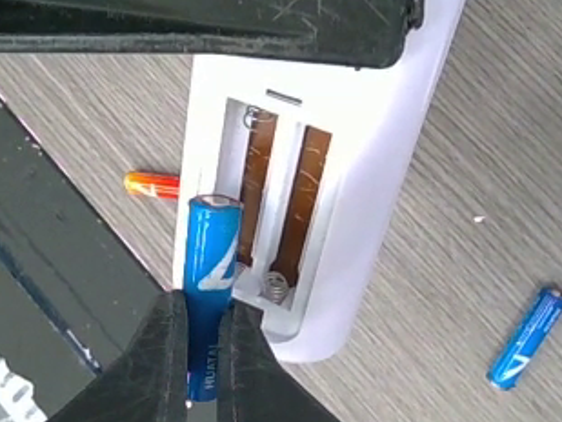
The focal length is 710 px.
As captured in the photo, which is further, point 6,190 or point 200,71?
point 6,190

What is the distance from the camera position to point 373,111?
121 mm

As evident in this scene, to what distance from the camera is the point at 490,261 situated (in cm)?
28.0

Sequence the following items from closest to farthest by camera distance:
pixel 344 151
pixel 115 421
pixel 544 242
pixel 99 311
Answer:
pixel 115 421 → pixel 344 151 → pixel 544 242 → pixel 99 311

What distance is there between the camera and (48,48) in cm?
11.3

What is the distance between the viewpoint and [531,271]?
0.276 meters

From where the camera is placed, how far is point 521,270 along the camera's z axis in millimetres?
277

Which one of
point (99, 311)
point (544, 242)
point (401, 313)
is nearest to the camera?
point (544, 242)

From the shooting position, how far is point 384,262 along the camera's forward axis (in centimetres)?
29.4

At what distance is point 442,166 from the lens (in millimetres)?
279

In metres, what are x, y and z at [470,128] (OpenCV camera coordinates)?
(0.070, -0.031, 0.273)

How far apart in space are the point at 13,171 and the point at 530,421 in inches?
10.23

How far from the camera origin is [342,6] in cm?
10.2

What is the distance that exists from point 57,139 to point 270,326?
21.9cm

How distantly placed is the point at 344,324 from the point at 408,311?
0.485ft

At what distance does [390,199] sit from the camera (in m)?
0.135

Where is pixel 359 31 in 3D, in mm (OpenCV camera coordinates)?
(11, -25, 103)

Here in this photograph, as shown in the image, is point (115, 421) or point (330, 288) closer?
point (115, 421)

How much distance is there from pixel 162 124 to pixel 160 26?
20.6cm

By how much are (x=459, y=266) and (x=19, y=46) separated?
0.688ft

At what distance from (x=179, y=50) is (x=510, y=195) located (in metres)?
0.192

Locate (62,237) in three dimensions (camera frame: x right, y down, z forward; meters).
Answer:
(-0.108, 0.013, 0.344)

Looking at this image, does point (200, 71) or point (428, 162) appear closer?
point (200, 71)
